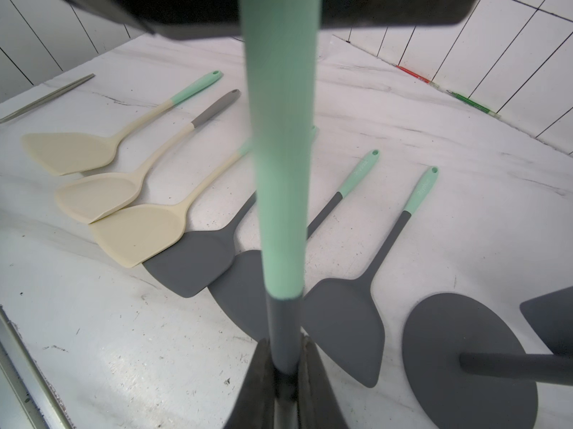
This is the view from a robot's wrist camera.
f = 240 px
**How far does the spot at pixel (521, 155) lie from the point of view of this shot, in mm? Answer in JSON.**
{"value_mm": 405}

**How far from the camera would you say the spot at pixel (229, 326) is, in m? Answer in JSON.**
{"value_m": 0.272}

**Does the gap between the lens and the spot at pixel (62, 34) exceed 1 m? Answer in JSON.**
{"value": false}

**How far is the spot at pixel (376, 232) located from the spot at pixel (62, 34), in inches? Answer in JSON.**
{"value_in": 27.2}

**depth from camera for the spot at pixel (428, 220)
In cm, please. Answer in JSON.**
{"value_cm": 34.3}

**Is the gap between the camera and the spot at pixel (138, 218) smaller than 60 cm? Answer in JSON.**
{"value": true}

